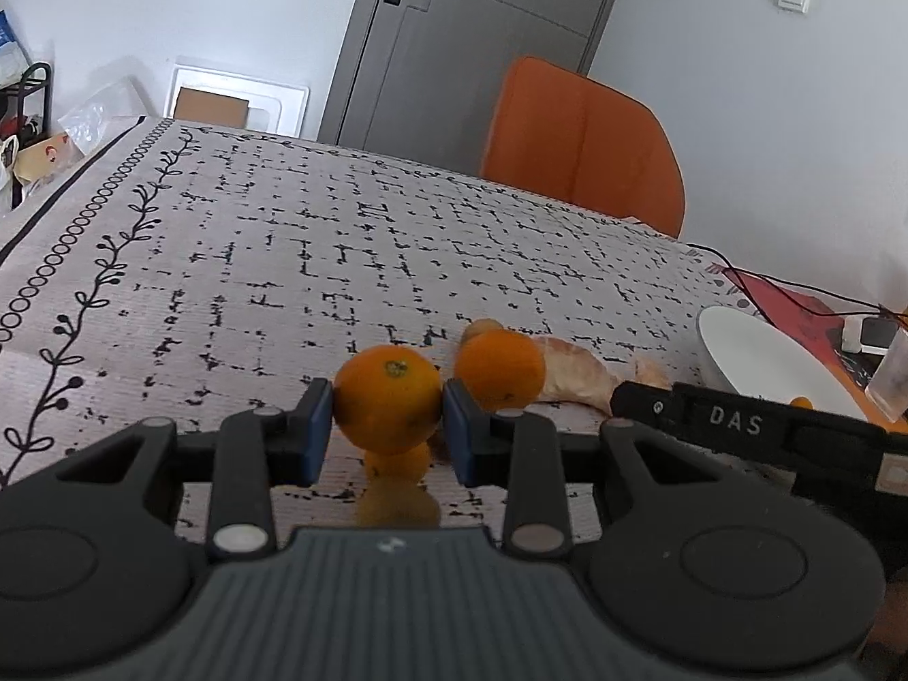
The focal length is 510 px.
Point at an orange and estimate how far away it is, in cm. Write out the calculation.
Pixel: (389, 388)
Opposite edges: (387, 345), (387, 455)
Span in the image = 455 - 345 = 110 px
True span ~ 3.1 cm
Distance = focal length * true span / span in the image = 510 * 3.1 / 110 = 14.4 cm
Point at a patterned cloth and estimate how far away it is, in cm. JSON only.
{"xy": [199, 271], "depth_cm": 25.7}
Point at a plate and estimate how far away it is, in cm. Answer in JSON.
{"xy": [748, 357], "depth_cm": 34.2}
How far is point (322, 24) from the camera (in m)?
1.50
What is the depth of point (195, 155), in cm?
39.0
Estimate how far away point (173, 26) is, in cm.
141.1
